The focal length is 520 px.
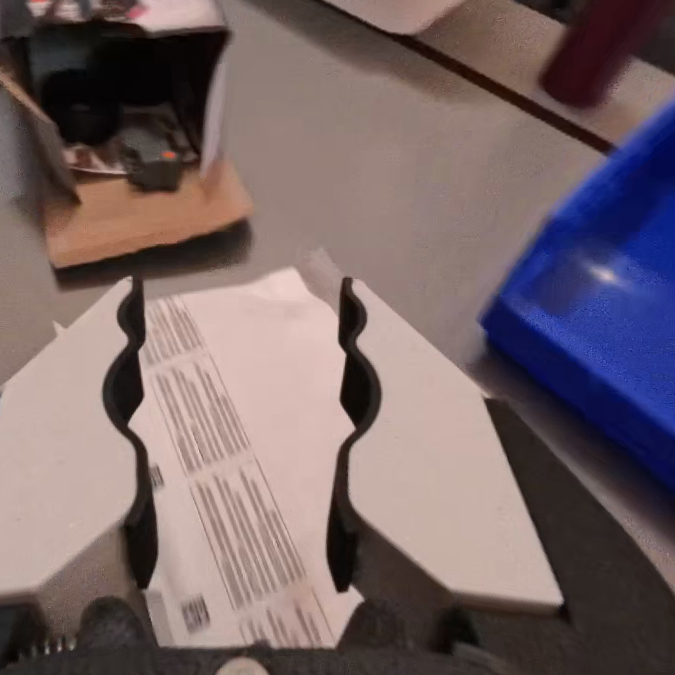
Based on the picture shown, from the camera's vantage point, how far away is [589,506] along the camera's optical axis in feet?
0.263

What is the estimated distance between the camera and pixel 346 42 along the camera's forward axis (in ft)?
1.675

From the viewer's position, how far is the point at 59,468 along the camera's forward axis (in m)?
0.071

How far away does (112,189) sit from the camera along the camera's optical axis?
13.54 inches

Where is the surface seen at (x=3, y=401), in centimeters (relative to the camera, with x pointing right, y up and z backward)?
(-5.7, -1.1, -8.0)

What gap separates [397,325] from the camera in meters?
0.115

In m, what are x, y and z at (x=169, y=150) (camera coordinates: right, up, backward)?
(-0.117, 0.129, -0.343)

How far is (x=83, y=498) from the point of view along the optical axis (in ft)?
0.222

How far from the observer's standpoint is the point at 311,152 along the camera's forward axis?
416mm

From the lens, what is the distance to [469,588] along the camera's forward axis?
67mm

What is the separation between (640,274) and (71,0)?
43.4 cm

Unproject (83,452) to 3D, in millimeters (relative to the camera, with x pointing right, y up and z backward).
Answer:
(-39, -18, -74)

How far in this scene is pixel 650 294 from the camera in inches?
16.15
